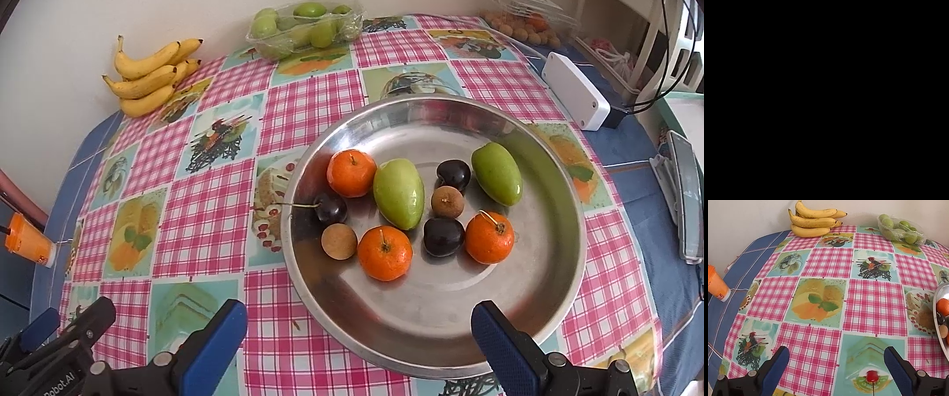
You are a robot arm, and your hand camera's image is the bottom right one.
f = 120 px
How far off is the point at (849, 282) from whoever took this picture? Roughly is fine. 0.27m
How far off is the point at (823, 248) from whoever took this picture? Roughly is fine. 0.37m
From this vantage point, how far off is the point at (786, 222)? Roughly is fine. 0.51m
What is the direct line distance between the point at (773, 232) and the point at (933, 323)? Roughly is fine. 0.75m
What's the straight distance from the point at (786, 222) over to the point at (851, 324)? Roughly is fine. 0.57m
